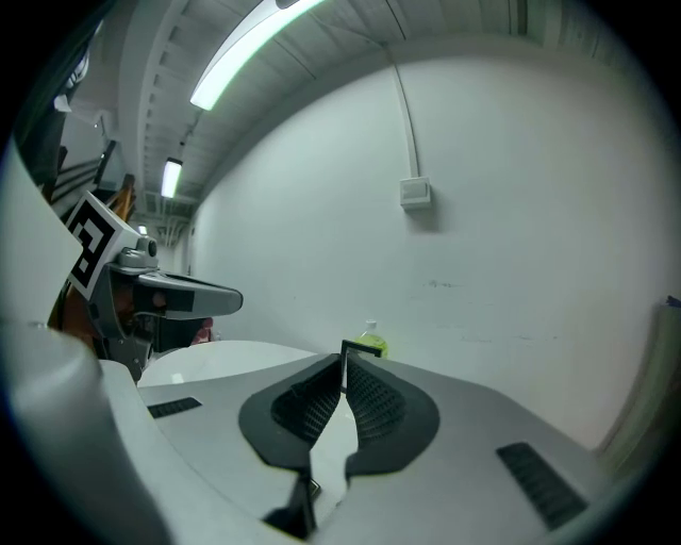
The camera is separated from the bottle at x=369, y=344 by 41.6 centimeters.
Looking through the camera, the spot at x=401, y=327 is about 48.0 centimeters away.
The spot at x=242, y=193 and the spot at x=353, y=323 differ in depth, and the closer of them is the spot at x=353, y=323.
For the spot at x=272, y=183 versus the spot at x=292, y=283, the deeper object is the spot at x=272, y=183.
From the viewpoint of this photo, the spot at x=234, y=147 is 147.2 centimeters away.
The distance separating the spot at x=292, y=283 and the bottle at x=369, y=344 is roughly 48.2 centimeters.
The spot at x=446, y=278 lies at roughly 41.8 centimeters from the camera.
